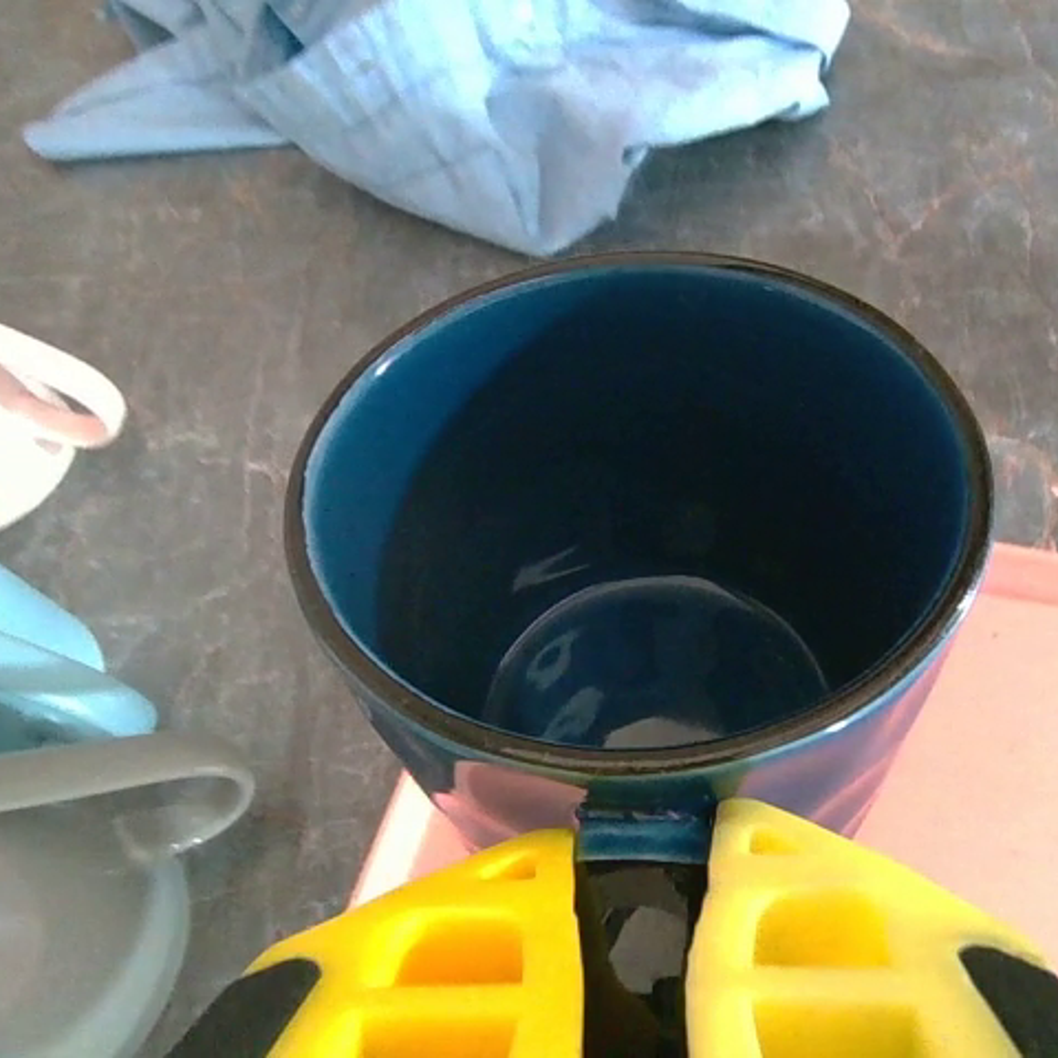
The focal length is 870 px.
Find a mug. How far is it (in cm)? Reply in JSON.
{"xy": [638, 519], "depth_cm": 17.2}
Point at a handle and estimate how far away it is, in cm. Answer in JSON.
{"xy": [3, 362], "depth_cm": 28.2}
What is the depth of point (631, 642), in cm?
17.6
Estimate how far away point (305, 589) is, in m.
0.101
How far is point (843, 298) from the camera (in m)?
0.129
